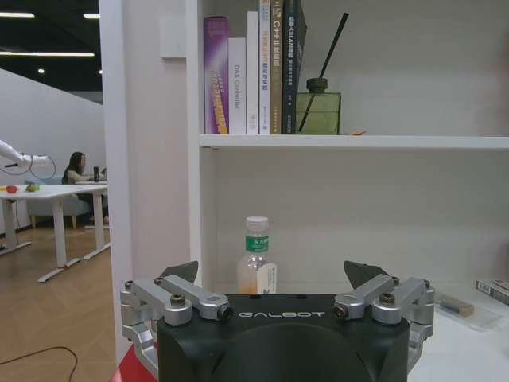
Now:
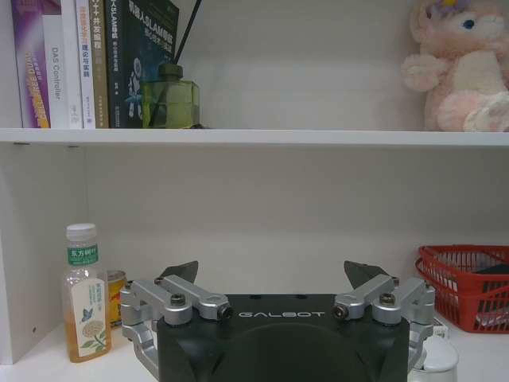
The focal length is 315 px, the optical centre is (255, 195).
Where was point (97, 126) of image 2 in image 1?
[271, 132]
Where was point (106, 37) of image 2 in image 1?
[284, 56]
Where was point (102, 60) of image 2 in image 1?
[279, 76]
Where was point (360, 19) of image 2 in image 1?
[466, 35]
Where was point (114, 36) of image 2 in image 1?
[291, 55]
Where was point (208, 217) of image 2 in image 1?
[324, 212]
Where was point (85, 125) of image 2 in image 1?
[260, 131]
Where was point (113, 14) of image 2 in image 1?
[290, 37]
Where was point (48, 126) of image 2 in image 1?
[227, 132]
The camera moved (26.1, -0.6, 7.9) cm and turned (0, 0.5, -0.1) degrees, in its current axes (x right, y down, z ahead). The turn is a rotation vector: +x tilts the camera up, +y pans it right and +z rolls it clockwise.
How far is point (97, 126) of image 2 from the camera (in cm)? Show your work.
In image 1: (271, 132)
Lens distortion: small
Corrected for the turn = (271, 132) rotated by (0, -0.5, 0.1) degrees = (268, 132)
Shift in x = 268 − 97 = 171 px
Pixels from centre = 268 − 255 = 13 px
Depth = (focal length × move right − pixels from centre × move ahead) / shift = (315 × 26.1 − 13 × 7.9) / 171 = (8221.5 − 102.7) / 171 = 8118.8 / 171 = 47.5 cm
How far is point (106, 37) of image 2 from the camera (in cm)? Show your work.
In image 1: (284, 56)
Lens distortion: small
Corrected for the turn = (284, 56) rotated by (0, -0.5, 0.1) degrees = (281, 56)
Shift in x = 281 − 106 = 175 px
Pixels from centre = 281 − 255 = 26 px
Depth = (focal length × move right − pixels from centre × move ahead) / shift = (315 × 26.1 − 26 × 7.9) / 175 = (8221.5 − 205.4) / 175 = 8016.1 / 175 = 45.8 cm
